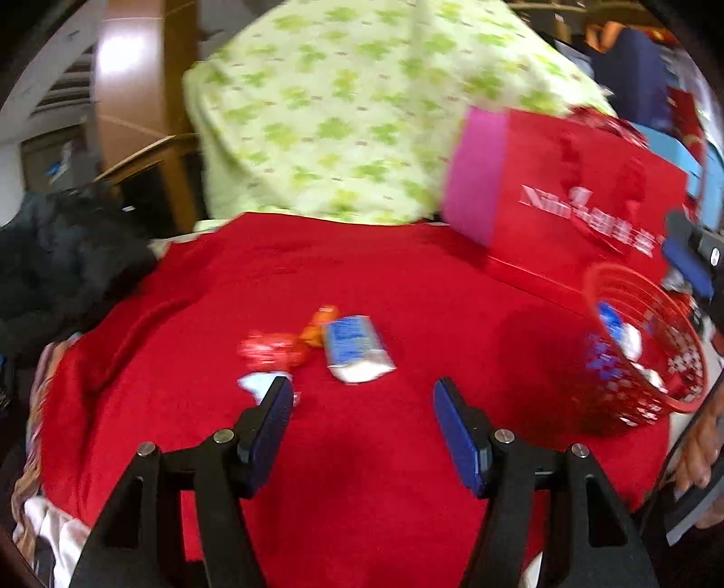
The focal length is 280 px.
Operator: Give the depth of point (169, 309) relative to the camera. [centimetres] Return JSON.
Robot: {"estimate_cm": 50.3}
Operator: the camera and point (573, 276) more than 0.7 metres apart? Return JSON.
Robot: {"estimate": false}
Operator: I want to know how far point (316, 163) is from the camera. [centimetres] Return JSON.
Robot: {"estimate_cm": 88.5}
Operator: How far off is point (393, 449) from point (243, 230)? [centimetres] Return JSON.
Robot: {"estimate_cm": 64.1}
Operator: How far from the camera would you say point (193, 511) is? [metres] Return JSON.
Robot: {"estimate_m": 0.202}
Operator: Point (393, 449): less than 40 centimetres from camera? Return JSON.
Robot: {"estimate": true}
